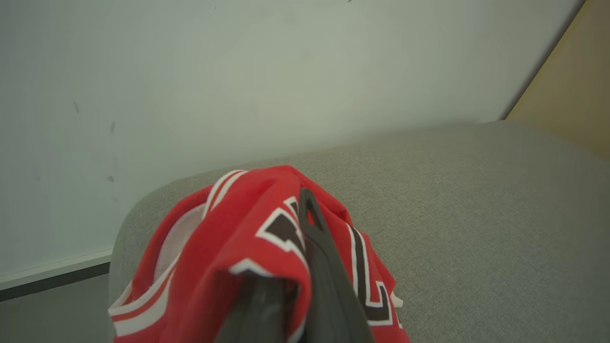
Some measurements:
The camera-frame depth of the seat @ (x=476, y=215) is 23.8 cm.
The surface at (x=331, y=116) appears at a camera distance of 46.5 cm.
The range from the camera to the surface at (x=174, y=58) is 30.2 cm.
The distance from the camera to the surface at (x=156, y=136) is 36.2 cm.
